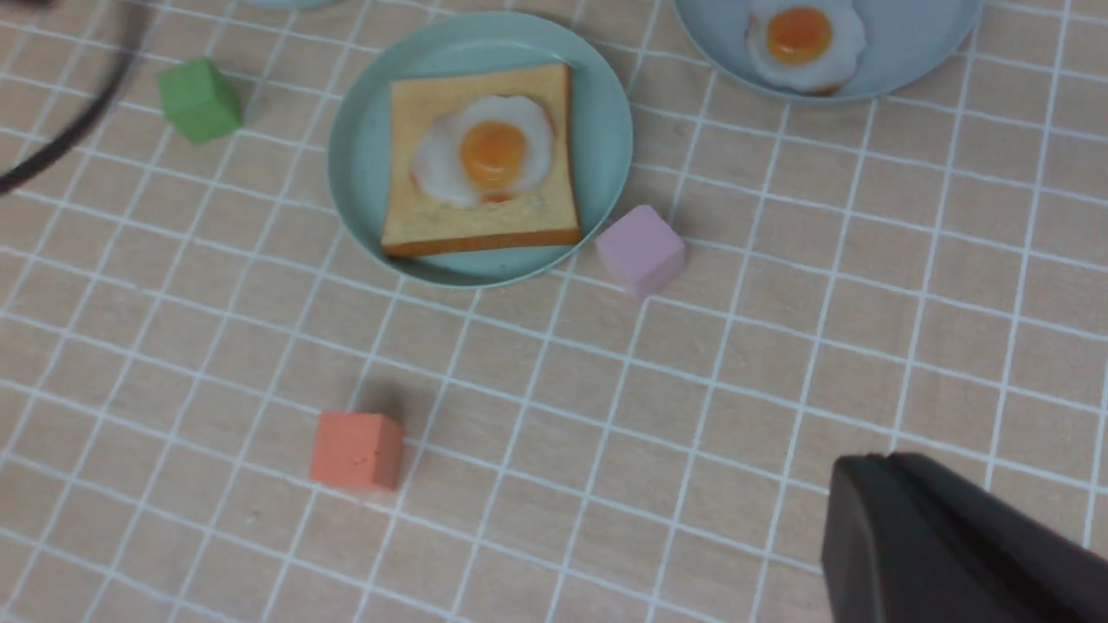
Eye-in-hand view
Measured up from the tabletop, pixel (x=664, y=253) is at 0.034 m.
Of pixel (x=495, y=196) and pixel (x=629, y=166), pixel (x=629, y=166) is lower.
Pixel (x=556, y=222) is 0.023 m above the tabletop.
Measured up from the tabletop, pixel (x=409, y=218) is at 0.022 m.
